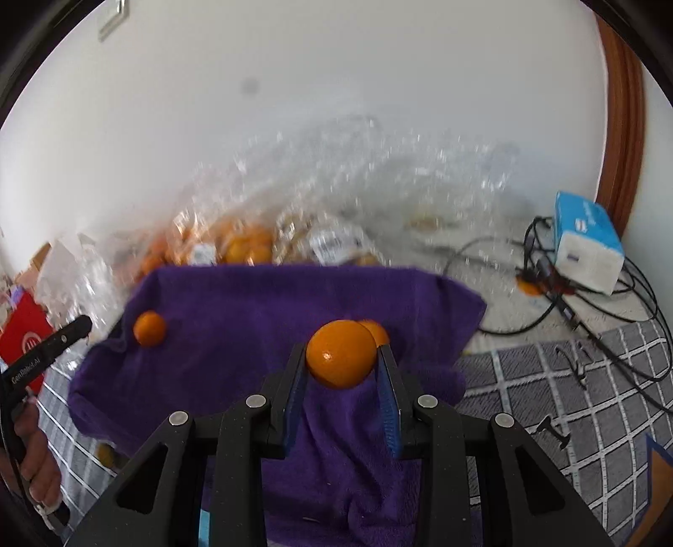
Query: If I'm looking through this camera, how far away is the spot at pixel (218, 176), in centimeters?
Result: 28.1cm
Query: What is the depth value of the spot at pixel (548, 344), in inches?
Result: 6.3in
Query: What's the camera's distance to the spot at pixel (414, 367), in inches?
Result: 5.5in
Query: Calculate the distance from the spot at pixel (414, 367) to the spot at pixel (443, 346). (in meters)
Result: 0.045m
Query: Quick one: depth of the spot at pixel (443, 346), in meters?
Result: 0.171m
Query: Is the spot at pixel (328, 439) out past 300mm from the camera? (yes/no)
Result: no
